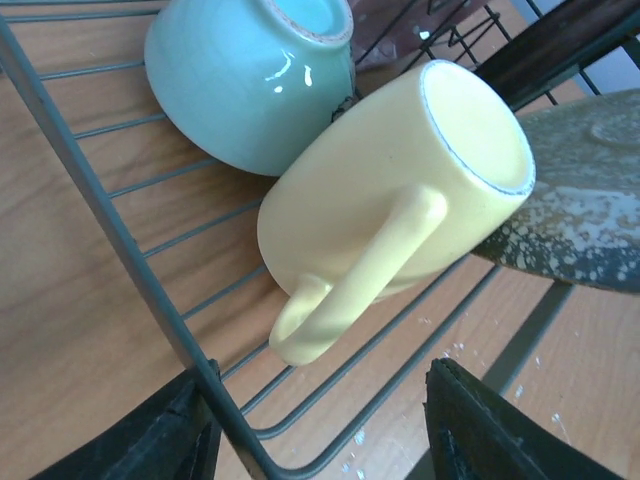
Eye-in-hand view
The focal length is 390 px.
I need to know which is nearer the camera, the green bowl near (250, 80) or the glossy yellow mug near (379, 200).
the glossy yellow mug
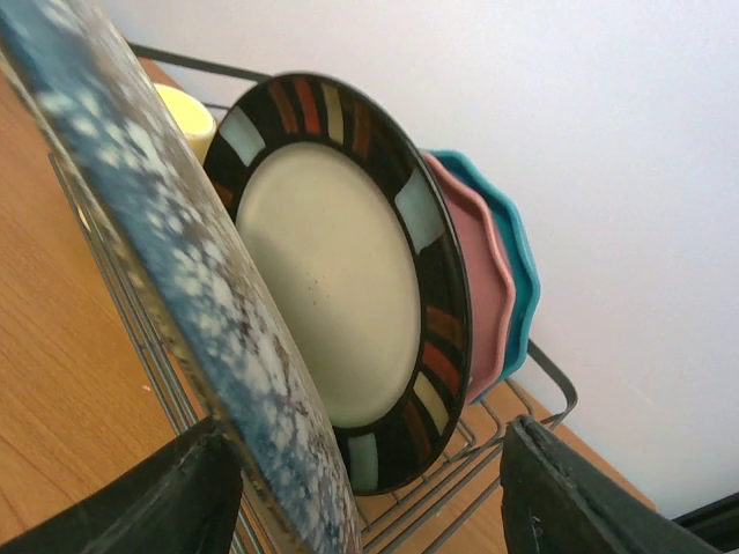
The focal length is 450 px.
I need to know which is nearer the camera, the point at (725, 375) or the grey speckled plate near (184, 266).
the grey speckled plate near (184, 266)
